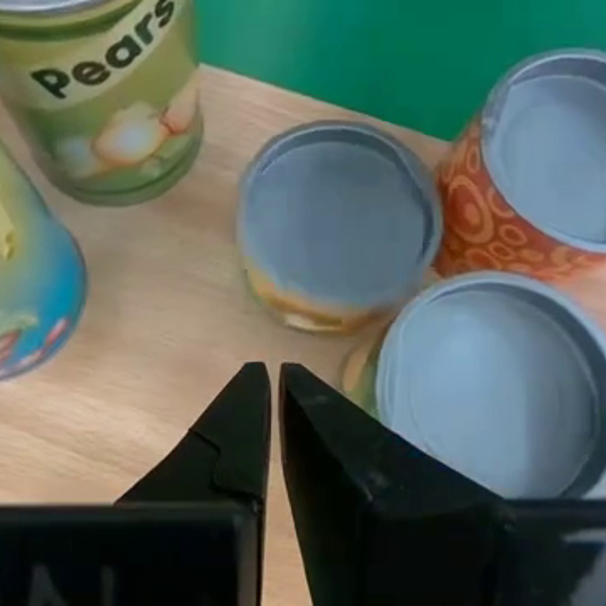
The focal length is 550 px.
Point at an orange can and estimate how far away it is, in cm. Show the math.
Pixel: (579, 160)
Edges: (569, 275), (573, 51)
Size in the image = sqrt((573 - 569)**2 + (275 - 51)**2) = 224 px
Actual size ~ 6.7 cm
Distance from the camera = focal length * actual size / size in the image = 550 * 6.7 / 224 = 16.5 cm
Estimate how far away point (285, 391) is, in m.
0.092
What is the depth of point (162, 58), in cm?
14.3
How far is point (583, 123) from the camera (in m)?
0.163
